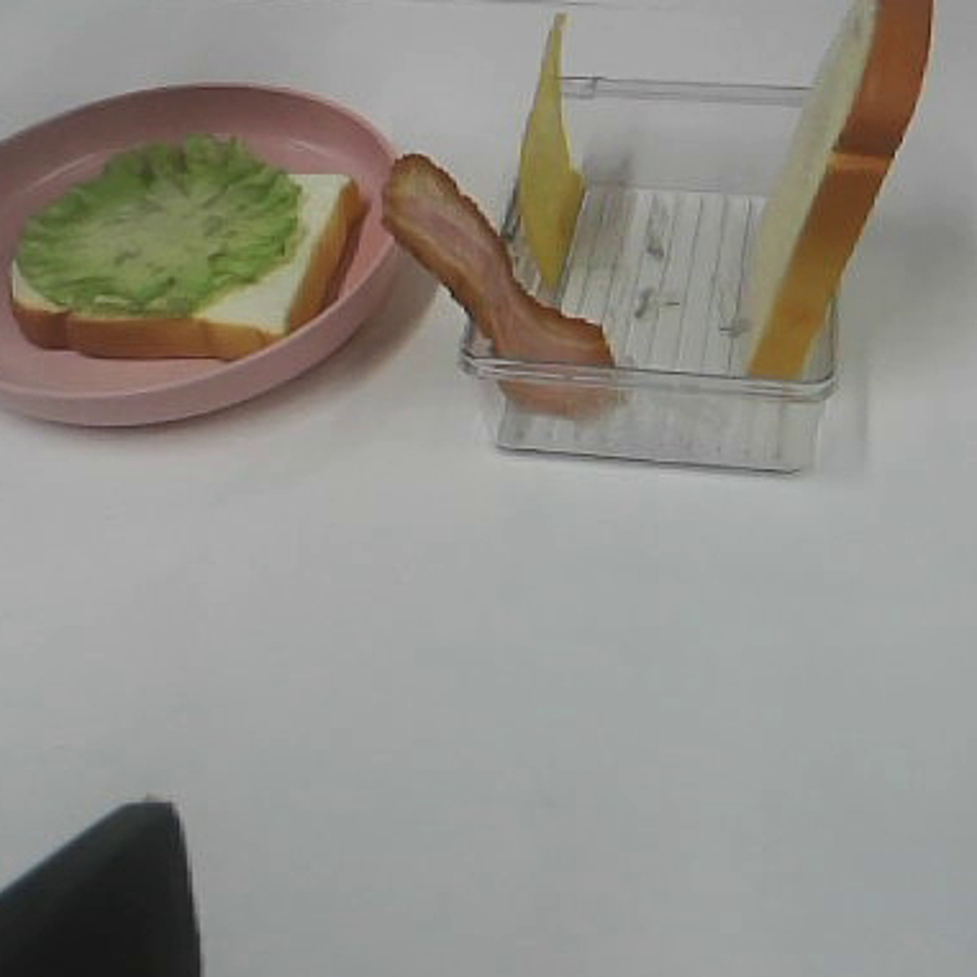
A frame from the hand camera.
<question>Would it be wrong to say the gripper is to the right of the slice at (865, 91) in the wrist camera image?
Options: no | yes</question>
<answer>yes</answer>
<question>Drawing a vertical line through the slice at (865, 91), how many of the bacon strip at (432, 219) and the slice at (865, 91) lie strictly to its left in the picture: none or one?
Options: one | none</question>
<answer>one</answer>
